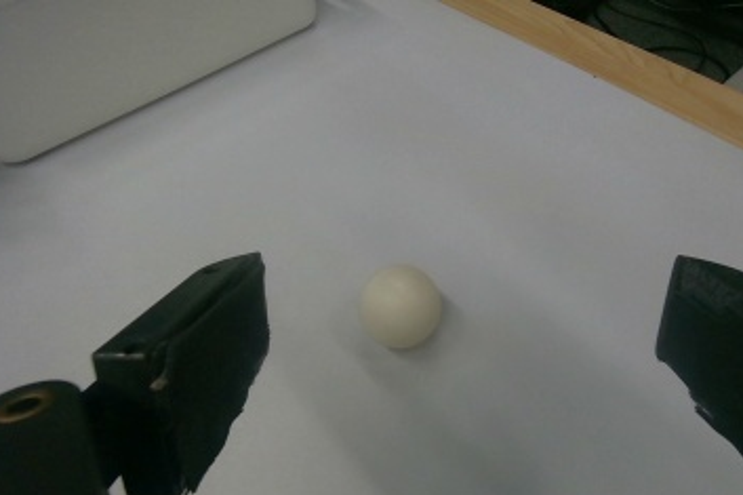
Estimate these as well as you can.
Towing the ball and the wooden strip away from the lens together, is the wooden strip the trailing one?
No.
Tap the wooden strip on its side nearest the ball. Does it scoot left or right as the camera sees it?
Right.
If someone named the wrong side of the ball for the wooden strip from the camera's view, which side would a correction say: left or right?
Right.
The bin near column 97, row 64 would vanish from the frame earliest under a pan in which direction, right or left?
Right.
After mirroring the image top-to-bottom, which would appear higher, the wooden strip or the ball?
The ball.
